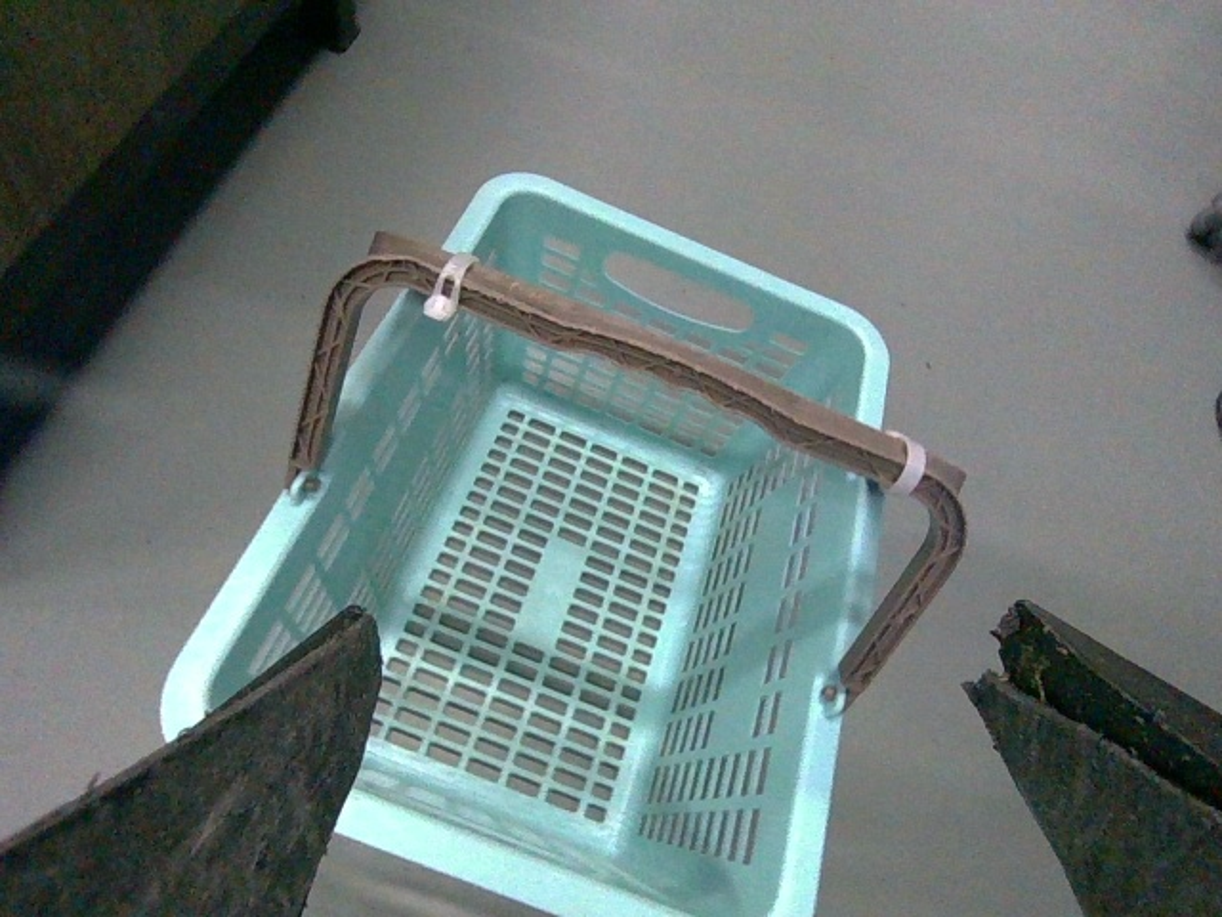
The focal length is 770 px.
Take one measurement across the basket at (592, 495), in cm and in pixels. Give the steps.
Physical size ≈ 27.2 cm
Edges: (295, 443), (864, 685)
Size in the image = √((864 - 295)² + (685 - 443)²) = 618 px
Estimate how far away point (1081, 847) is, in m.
0.080
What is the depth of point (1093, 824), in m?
0.078
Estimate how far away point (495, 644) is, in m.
0.521
